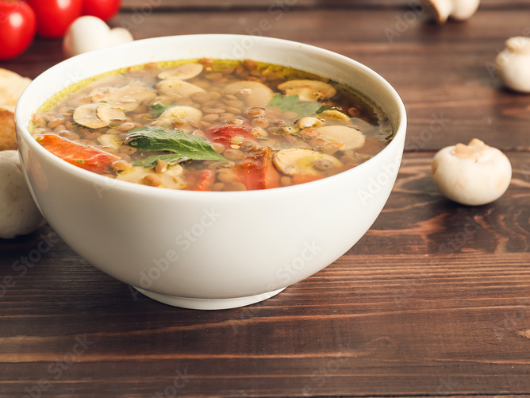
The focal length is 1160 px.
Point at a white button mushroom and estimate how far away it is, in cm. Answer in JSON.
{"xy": [1, 197], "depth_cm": 48.7}
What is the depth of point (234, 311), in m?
0.453
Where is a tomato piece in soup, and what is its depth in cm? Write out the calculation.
Pixel: (77, 153)
Edges: (36, 138), (112, 163)
Apparent size = √((112 - 36)² + (163 - 138)²) = 80 px
Real size ≈ 3.0 cm
Depth = focal length · real size / apparent size = 1160 · 3.0 / 80 = 43.5 cm
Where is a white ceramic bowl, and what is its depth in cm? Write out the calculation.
Pixel: (209, 222)
Edges: (31, 191), (389, 191)
Apparent size = 389 - 31 = 358 px
Real size ≈ 12.8 cm
Depth = focal length · real size / apparent size = 1160 · 12.8 / 358 = 41.5 cm
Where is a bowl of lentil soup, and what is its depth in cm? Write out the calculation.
Pixel: (212, 162)
Edges: (21, 159), (399, 162)
Apparent size = √((399 - 21)² + (162 - 159)²) = 378 px
Real size ≈ 14.2 cm
Depth = focal length · real size / apparent size = 1160 · 14.2 / 378 = 43.6 cm
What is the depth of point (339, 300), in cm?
46.1
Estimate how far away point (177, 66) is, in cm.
50.8
